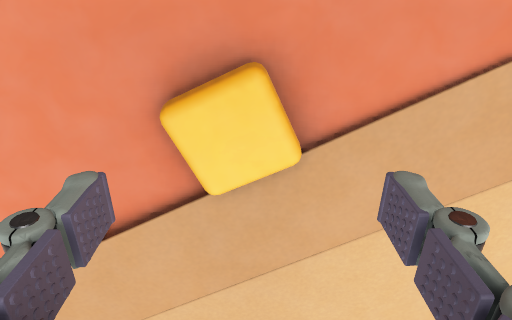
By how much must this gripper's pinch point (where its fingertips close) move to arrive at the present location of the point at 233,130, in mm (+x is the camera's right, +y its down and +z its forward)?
(-15, -39, 157)

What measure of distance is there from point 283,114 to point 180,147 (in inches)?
3.68

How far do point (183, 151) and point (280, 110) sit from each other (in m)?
0.092

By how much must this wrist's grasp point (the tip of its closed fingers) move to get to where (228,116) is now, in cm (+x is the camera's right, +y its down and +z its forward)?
(-1.9, -5.0, 15.1)

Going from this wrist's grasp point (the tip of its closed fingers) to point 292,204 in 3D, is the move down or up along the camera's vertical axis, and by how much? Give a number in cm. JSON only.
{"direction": "down", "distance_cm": 3.2}

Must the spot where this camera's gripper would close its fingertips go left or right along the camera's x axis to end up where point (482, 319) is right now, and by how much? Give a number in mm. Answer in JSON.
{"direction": "right", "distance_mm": 58}

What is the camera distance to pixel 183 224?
373 millimetres

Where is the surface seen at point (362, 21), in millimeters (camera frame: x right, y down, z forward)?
(87, -113, 288)

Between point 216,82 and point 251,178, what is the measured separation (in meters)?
0.092

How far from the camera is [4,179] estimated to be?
358 millimetres

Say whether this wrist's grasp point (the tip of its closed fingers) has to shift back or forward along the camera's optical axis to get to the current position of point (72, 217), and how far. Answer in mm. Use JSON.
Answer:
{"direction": "back", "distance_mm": 30}

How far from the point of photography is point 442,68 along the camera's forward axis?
0.309 m

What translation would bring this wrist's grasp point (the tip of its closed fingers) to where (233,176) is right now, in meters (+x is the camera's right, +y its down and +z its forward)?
(-0.017, 0.001, 0.181)

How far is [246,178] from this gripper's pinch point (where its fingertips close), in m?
0.183

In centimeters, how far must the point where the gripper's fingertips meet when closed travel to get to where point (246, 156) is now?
17.1

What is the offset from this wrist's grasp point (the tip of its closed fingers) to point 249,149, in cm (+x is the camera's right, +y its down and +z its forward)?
(-0.2, -2.3, 16.7)

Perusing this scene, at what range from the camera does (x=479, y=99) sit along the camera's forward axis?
1.030ft

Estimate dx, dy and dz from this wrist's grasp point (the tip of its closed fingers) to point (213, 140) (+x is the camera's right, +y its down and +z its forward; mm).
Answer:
(-33, -30, 162)

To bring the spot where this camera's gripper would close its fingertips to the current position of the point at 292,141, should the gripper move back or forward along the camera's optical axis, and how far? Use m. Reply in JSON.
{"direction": "forward", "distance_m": 0.168}

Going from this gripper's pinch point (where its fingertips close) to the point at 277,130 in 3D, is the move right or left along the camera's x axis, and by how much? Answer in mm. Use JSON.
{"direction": "right", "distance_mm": 22}
